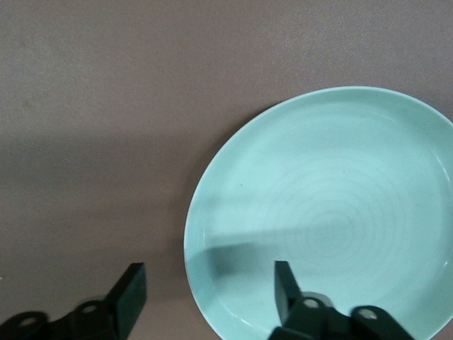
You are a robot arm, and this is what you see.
**Question:** Are the gripper and the plate at (339, 183) aligned to within 5 cm?
(A) No
(B) Yes
**Answer:** (A)

**Question:** If the hand keeps moving straight where it points, how far until the fingertips are level with the plate at (339, 183)?
**Answer:** 2.1 cm

